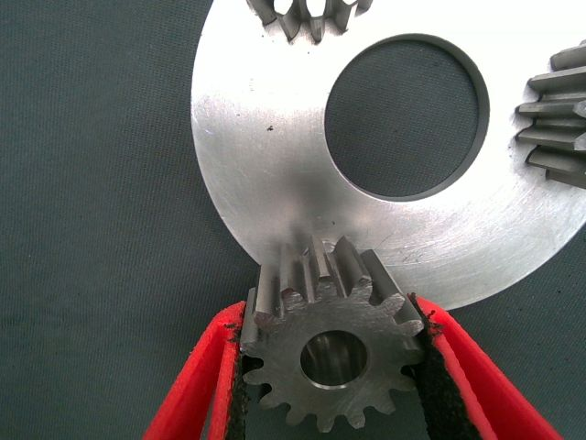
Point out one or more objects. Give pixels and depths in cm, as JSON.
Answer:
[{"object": "disc", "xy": [276, 173], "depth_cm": 11.6}]

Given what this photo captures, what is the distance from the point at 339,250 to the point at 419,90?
5.9 cm

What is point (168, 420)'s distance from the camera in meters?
0.061

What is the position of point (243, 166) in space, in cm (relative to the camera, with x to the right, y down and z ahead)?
(-1.7, -2.0, 11.6)

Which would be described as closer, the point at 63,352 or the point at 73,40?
the point at 73,40

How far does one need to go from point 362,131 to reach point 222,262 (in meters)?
0.069

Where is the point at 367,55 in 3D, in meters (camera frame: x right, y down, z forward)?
(0.022, -0.053, 0.109)

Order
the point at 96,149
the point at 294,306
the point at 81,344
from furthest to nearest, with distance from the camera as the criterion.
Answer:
the point at 81,344
the point at 96,149
the point at 294,306

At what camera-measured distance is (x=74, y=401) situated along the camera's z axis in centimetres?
16.3

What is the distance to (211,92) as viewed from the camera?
0.359 feet

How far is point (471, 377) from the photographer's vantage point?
7.0cm

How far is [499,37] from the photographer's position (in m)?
0.099

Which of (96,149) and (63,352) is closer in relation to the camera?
(96,149)

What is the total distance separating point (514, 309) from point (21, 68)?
0.640ft

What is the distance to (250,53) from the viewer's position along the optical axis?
105 millimetres

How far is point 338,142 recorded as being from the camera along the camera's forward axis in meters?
0.118

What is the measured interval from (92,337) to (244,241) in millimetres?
87

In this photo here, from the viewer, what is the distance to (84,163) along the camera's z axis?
12.7 cm
